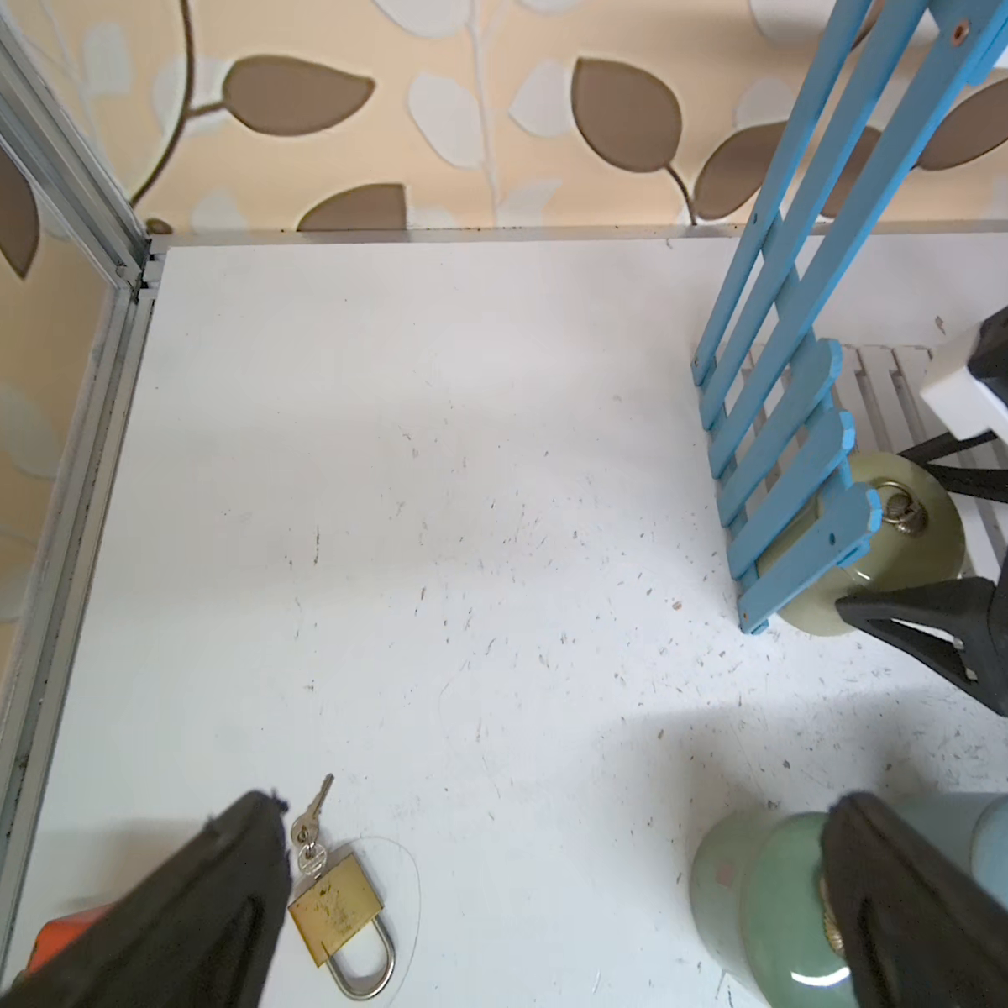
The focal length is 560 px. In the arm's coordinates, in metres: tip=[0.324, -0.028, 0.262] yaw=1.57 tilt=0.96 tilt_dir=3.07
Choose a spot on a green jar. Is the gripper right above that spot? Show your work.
Green jar: at (756, 869)
Spot straight below the gripper: (520, 822)
Gap right in the image: about 0.101 m
Gap up in the image: about -0.018 m
Image right, in the arm's axes = (cos(yaw), sin(yaw)) = (cos(1.57), sin(1.57)) = (0.001, 1.000)
Image up, in the arm's axes = (-sin(yaw), cos(yaw)) = (-1.000, 0.001)
Move = gap right * image right + gap up * image up = 0.101 * (0.001, 1.000) + (-0.018) * (-1.000, 0.001) = (0.018, 0.101) m
Target = tip + move = (0.324, -0.028) + (0.018, 0.101) = (0.342, 0.073) m
Distance to move = sqrt(0.018^2 + 0.101^2) = 0.103 m
Lined up (within 0.02 m)? 0.103 >= 0.02, so no
